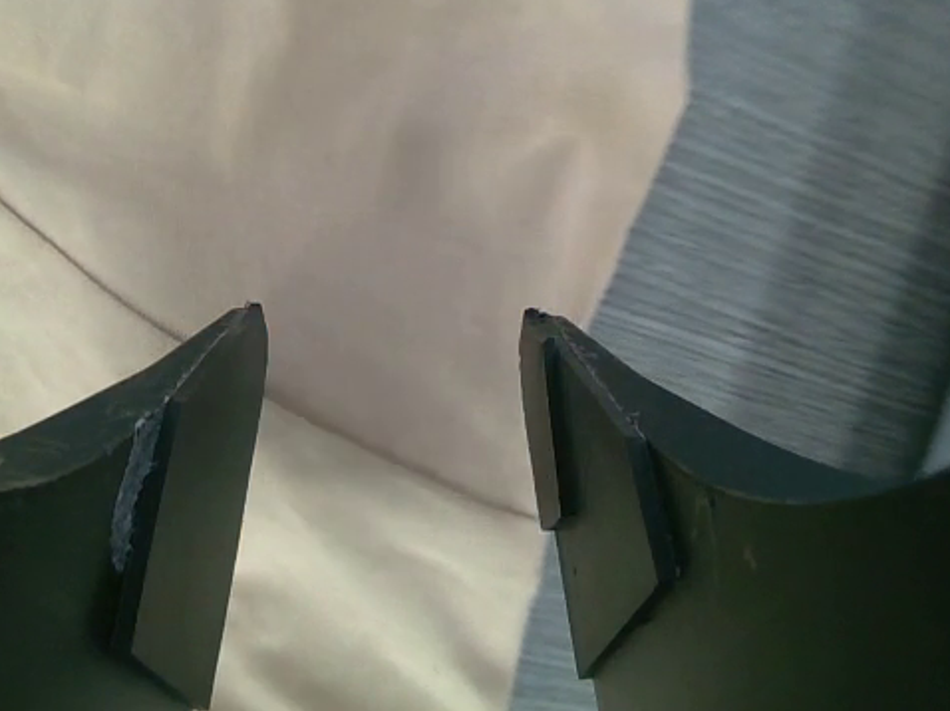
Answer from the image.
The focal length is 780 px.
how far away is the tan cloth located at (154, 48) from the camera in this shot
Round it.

16 cm

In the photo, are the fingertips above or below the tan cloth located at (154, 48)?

below

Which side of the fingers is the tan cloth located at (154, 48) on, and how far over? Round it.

5 cm left

